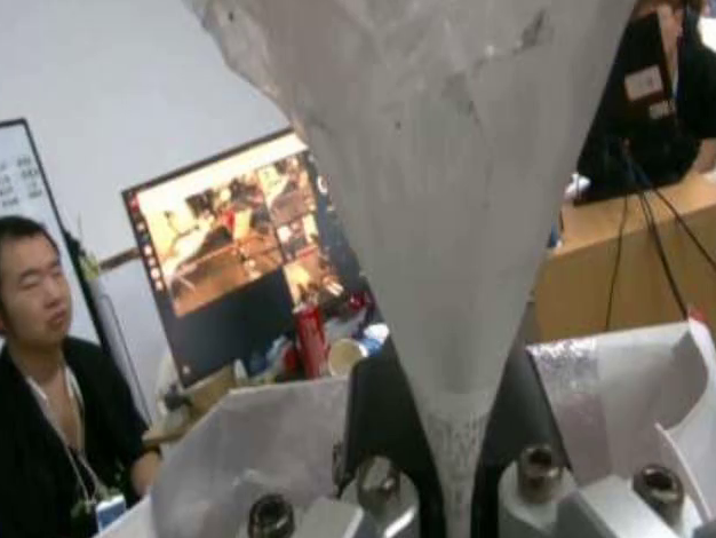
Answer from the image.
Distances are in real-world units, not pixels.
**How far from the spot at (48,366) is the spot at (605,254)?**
approximately 1.49 m

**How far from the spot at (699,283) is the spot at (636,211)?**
approximately 0.22 m

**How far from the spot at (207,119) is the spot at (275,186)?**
approximately 2.53 m

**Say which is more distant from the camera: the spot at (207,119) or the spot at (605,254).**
the spot at (207,119)

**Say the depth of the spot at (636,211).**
approximately 1.49 m

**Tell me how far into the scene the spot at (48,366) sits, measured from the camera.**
approximately 1.51 m

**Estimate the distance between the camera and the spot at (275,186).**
approximately 1.41 m

